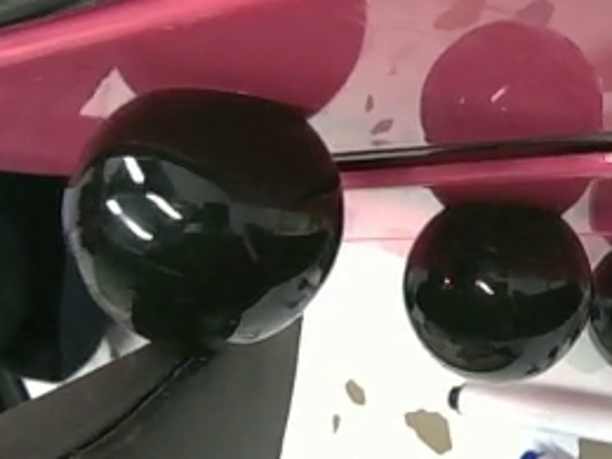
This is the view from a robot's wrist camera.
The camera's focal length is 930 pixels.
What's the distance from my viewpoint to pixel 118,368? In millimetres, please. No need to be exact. approximately 108 millimetres
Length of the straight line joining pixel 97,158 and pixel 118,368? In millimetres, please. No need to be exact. approximately 23 millimetres
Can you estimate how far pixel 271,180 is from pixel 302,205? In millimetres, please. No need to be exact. approximately 4 millimetres
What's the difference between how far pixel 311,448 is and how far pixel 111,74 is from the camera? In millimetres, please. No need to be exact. approximately 207 millimetres
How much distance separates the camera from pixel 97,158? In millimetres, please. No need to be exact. approximately 104 millimetres
